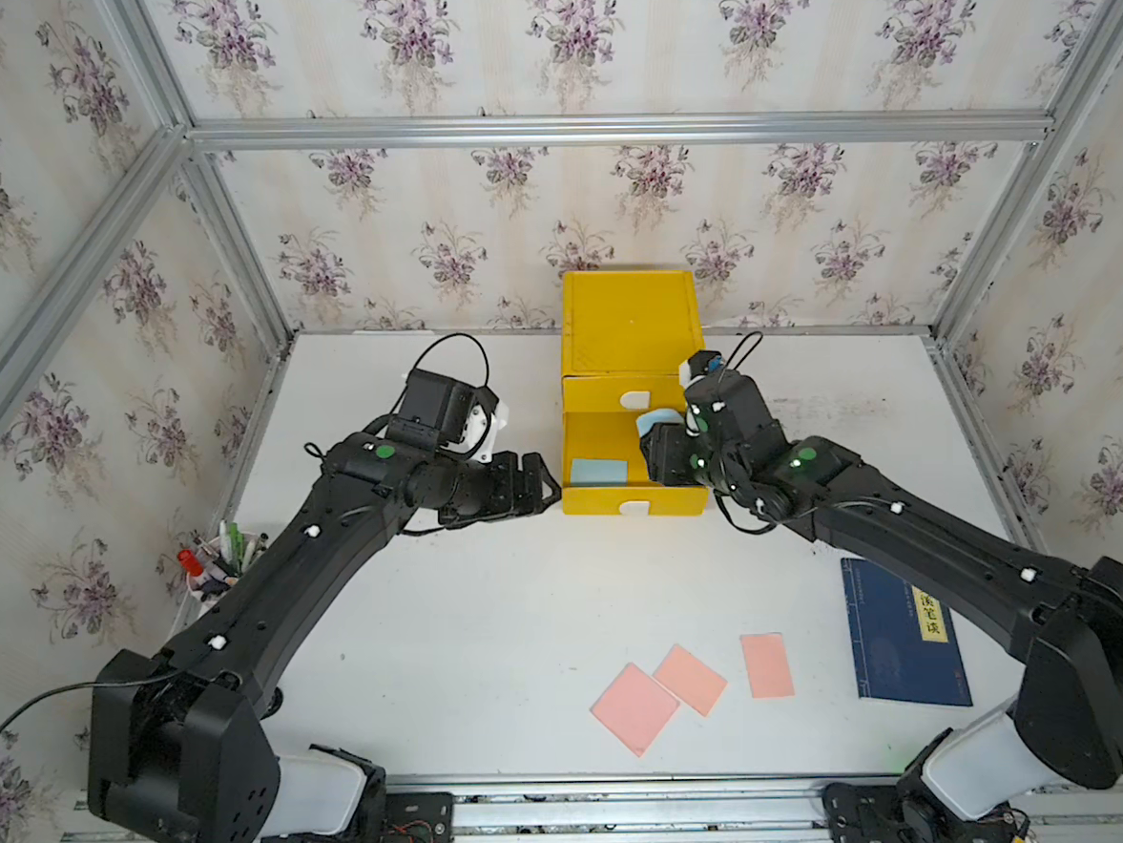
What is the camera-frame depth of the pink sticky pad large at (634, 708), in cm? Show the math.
Edges: (609, 733), (659, 684)
Physical span: about 8.1 cm
Span in the image = sqrt((659 - 609)^2 + (733 - 684)^2) = 70 px
Focal length: about 700 px
Distance = focal length * physical span / span in the image = 700 * 8.1 / 70 = 81.0 cm
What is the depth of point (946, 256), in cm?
116.6
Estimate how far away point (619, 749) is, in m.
0.810
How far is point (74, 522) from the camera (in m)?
0.787
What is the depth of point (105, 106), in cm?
83.0
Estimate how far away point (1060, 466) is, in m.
1.024
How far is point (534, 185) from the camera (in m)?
1.066
